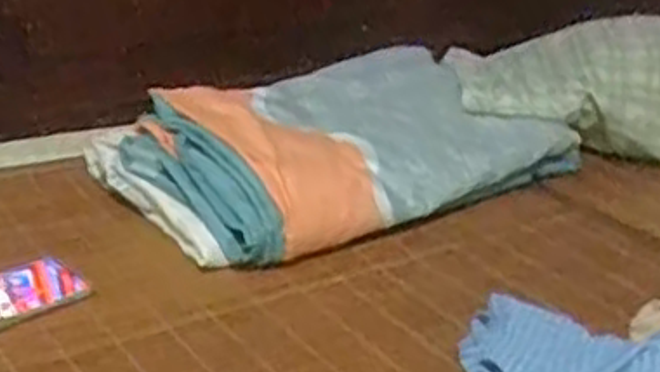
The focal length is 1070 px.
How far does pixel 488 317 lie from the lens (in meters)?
0.938

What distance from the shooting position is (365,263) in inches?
43.74

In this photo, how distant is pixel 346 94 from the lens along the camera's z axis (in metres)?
1.321

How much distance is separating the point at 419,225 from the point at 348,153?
10.9cm

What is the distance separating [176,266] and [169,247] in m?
0.029

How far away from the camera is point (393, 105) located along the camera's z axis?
4.243ft

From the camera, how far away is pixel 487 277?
110.4cm

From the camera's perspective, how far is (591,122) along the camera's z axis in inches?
53.42

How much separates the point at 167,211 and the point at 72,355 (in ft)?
0.822

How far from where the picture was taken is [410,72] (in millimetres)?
1420

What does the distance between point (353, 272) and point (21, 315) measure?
0.336 meters

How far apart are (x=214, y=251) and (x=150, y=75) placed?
0.341 meters

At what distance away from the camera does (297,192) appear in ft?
3.673

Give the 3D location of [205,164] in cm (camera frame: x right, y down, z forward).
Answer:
(-13.2, -2.3, 112.3)

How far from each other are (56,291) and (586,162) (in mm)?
688

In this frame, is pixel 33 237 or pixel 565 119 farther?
pixel 565 119

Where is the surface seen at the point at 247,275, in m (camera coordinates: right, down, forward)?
(-0.083, 0.089, 1.063)

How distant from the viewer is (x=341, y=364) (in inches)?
37.51

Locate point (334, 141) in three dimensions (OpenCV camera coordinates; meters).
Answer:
(0.003, -0.048, 1.181)

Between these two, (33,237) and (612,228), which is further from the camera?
(612,228)
